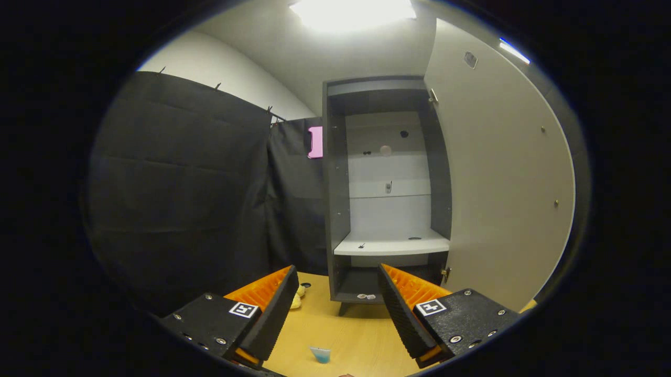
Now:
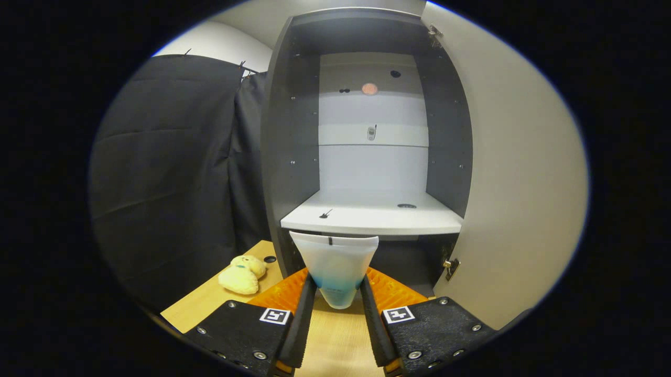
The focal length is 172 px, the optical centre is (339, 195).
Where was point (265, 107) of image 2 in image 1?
[325, 178]
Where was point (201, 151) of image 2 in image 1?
[241, 193]
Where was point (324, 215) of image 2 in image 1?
[361, 246]
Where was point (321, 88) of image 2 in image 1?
[348, 149]
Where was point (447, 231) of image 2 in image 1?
[441, 251]
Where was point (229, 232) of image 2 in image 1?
[265, 264]
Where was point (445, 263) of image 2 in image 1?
[443, 271]
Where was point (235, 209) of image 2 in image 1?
[270, 245]
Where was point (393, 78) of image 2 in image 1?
[403, 138]
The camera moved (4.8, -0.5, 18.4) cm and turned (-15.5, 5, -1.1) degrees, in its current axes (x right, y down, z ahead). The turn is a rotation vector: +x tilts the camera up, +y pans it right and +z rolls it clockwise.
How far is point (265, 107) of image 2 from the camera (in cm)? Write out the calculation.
In image 1: (325, 178)
Lens distortion: too large to triangulate
Estimated depth: about 22.6 cm
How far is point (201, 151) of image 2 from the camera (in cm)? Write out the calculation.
In image 1: (241, 193)
Lens distortion: too large to triangulate
Estimated depth: about 65.1 cm
